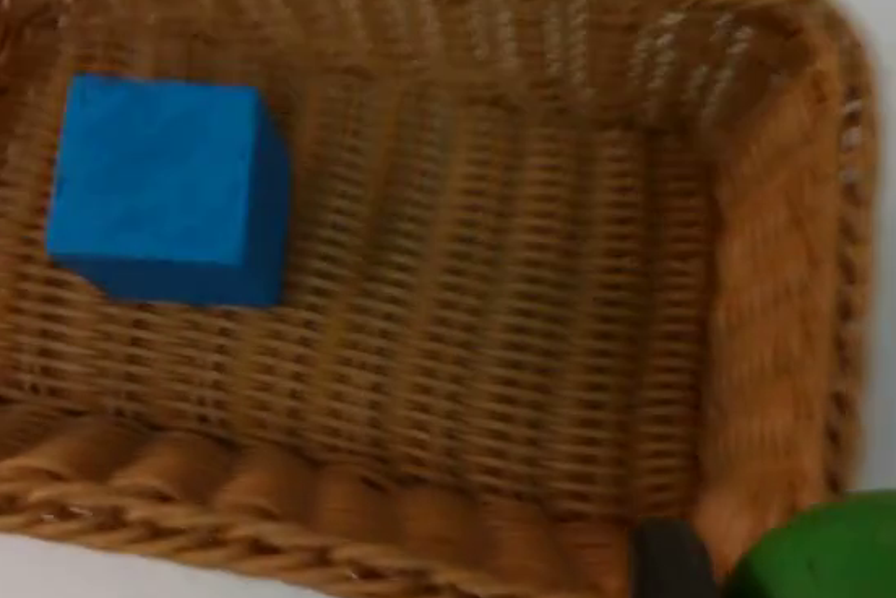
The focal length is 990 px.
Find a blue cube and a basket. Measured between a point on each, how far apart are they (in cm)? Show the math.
Blue cube: pixel (174, 171), depth: about 25.1 cm
Basket: pixel (570, 317), depth: about 30.0 cm
Difference in the image plane: about 10.9 cm
Depth difference = 30.0 - 25.1 = 4.9 cm
Distance = sqrt(difference in the image plane^2 + depth difference^2) = sqrt(10.9^2 + 4.9^2) = 12.0 cm
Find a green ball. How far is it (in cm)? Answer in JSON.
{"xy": [885, 587], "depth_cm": 10.3}
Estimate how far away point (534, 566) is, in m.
0.25
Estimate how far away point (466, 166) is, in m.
0.31
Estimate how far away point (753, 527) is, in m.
0.26
